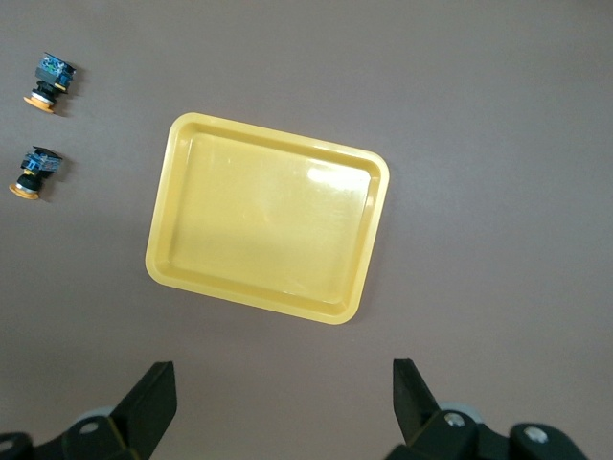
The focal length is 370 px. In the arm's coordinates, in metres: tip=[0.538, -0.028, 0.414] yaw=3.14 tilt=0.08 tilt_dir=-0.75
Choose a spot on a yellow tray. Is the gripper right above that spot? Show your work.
Yellow tray: at (268, 225)
Going straight down, the gripper lands at: (315, 253)
Error right in the picture: about -0.072 m
Error up in the picture: about 0.045 m
Picture right, in the arm's axes = (cos(yaw), sin(yaw)) = (cos(3.14), sin(3.14)) = (-1.000, 0.002)
Picture up, in the arm's axes = (-sin(yaw), cos(yaw)) = (-0.002, -1.000)
Move = error right * picture right + error up * picture up = -0.072 * (-1.000, 0.002) + 0.045 * (-0.002, -1.000) = (0.072, -0.045) m
Target = tip + move = (0.538, -0.028) + (0.072, -0.045) = (0.610, -0.073) m
Distance to move = sqrt(0.072^2 + (-0.045)^2) = 0.085 m
Lined up (within 0.02 m)? 0.085 >= 0.02, so no
